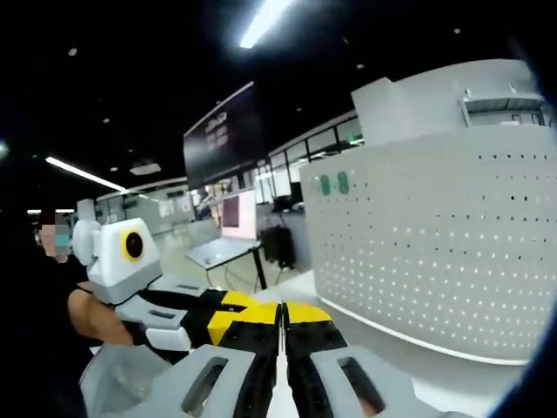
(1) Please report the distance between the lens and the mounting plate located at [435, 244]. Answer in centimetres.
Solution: Looks like 19.9cm.
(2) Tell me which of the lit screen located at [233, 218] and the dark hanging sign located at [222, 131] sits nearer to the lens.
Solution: It looks like the dark hanging sign is nearer.
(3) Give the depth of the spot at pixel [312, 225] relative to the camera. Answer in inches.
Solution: 17.8in or so.
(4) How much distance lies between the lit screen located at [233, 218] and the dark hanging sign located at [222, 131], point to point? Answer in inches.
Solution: Roughly 16.6in in a straight line.
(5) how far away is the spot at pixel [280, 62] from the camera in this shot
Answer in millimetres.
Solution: Roughly 1705mm.
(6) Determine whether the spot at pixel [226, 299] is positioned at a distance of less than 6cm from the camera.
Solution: no
